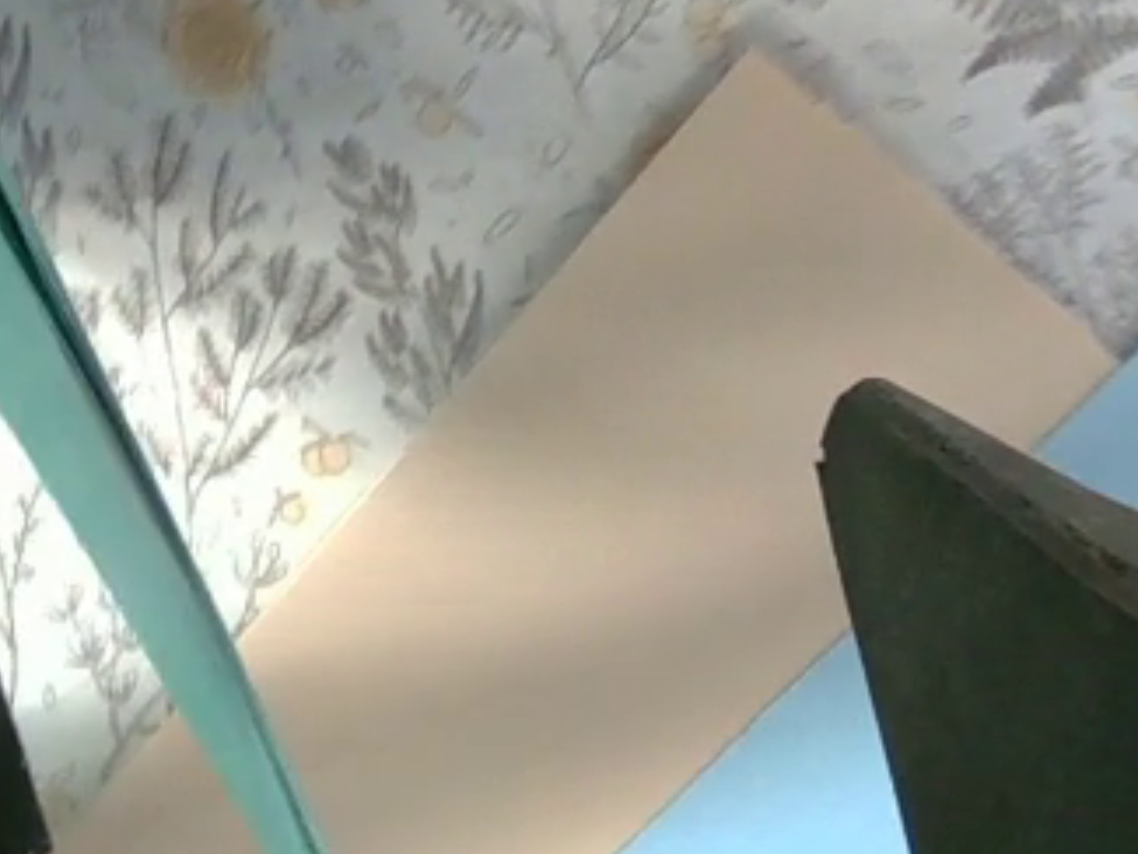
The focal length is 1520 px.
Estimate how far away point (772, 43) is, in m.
0.406
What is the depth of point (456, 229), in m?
0.418
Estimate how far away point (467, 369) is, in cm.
42.2
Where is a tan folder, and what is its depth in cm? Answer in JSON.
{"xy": [533, 635], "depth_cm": 41.6}
